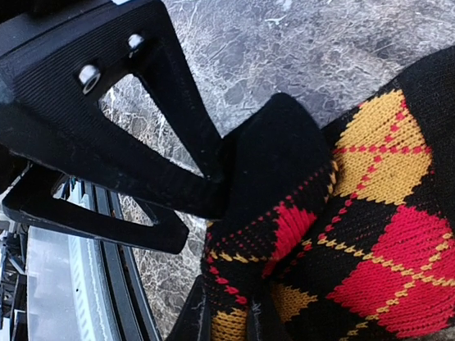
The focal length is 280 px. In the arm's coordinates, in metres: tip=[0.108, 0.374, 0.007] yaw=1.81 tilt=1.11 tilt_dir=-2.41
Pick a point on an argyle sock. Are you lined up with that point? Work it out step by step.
Argyle sock: at (283, 166)
Going straight down, the gripper lands at: (252, 285)
Gap right in the image ≈ 0.034 m
Gap up in the image ≈ 0.035 m
Image right, in the arm's axes = (cos(yaw), sin(yaw)) = (cos(1.81), sin(1.81)) = (-0.237, 0.972)
Image up, in the arm's axes = (-sin(yaw), cos(yaw)) = (-0.972, -0.237)
Move = gap right × image right + gap up × image up = 0.034 × (-0.237, 0.972) + 0.035 × (-0.972, -0.237) = (-0.042, 0.025) m
Goal = tip + move = (0.108, 0.374) + (-0.042, 0.025) = (0.066, 0.399) m
Distance to move = √((-0.042)² + 0.025²) = 0.049 m
Lined up (within 0.02 m)? 0.049 ≥ 0.02, so no
